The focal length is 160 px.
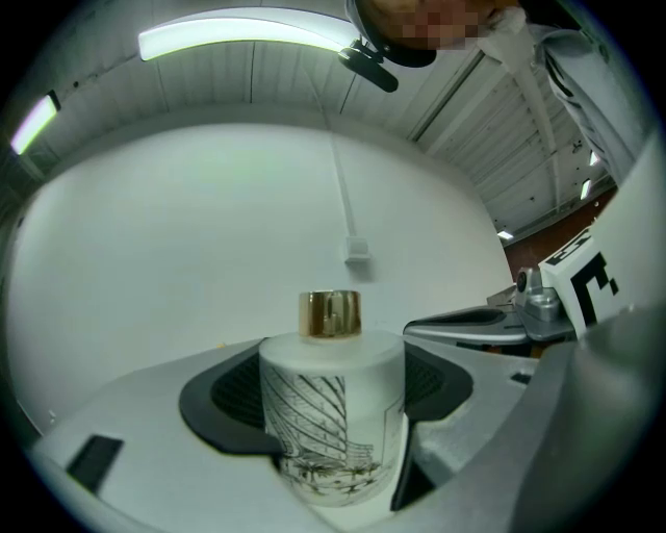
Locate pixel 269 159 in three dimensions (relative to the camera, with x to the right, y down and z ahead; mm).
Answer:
(-293, -480, 610)

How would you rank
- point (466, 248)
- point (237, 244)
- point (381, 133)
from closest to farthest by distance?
point (237, 244)
point (466, 248)
point (381, 133)

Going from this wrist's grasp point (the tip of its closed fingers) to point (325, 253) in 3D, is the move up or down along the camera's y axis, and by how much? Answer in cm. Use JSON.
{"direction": "up", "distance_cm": 9.3}

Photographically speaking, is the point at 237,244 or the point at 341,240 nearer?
the point at 237,244

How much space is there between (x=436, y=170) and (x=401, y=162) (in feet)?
1.739

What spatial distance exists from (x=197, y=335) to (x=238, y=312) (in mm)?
145

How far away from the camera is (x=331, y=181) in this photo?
67.3 cm

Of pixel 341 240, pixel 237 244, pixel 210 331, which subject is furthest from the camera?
pixel 341 240

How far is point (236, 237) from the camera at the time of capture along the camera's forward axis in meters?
0.466

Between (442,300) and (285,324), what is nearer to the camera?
(285,324)

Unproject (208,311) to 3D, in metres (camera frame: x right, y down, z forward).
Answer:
(-0.359, 0.136, 0.374)

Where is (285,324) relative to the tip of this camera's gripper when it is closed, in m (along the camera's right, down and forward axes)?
(-0.148, 0.121, 0.324)

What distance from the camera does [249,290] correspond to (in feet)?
1.413

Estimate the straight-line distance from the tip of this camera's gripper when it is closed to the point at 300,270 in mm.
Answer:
407

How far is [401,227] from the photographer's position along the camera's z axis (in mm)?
718

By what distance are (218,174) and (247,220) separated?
283 mm

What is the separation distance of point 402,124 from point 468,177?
1291 mm

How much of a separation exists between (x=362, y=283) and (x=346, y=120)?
127.1 centimetres

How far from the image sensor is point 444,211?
37.02 inches

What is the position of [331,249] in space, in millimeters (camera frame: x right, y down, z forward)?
(-7, -56, 559)

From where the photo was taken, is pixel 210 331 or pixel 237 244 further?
pixel 237 244

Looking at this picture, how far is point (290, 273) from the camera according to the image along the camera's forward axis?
0.487m

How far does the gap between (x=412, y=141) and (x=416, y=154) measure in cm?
30.9

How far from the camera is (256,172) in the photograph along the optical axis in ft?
1.866

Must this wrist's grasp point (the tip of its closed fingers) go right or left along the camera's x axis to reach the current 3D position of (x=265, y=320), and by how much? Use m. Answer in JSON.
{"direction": "left", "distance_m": 0.203}

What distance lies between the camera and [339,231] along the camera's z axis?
1.951 feet

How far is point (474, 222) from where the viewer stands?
1101mm
